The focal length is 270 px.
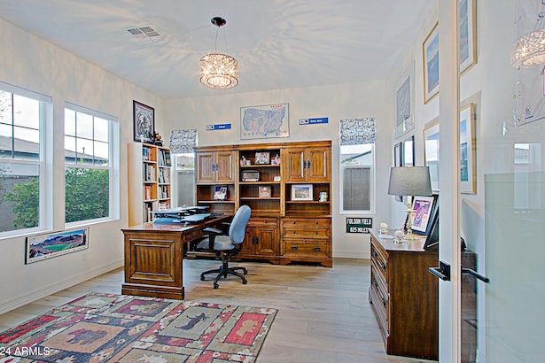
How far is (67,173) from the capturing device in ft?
12.2

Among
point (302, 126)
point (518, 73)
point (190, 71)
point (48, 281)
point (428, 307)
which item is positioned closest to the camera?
point (518, 73)

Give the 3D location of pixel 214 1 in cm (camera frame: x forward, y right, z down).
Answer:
(260, -55, -172)

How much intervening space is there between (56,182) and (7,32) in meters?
1.72

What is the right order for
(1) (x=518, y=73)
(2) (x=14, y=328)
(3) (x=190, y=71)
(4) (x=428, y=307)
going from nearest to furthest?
(1) (x=518, y=73) < (4) (x=428, y=307) < (2) (x=14, y=328) < (3) (x=190, y=71)

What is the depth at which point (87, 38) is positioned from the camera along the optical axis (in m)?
3.26

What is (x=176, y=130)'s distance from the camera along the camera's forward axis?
5.60 m

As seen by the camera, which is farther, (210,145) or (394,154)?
(210,145)

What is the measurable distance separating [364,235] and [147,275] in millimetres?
3478

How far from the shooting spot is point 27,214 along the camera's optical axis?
323cm

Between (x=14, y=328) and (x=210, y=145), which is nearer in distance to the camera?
(x=14, y=328)

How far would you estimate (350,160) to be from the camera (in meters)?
4.95

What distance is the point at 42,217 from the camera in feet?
11.0

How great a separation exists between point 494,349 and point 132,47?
170 inches

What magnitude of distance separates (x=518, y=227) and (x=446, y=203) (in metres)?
0.26

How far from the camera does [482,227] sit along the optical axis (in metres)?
1.26

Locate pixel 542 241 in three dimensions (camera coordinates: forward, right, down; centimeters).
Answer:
(95, 93, 20)

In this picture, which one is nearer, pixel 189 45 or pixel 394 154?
pixel 189 45

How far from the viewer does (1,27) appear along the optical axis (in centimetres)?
286

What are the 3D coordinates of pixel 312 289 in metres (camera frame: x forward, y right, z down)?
(3.44, 0.50, 1.34)

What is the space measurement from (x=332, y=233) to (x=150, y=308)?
10.1ft

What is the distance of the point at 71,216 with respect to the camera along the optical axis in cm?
374

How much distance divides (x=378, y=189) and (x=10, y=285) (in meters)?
5.10
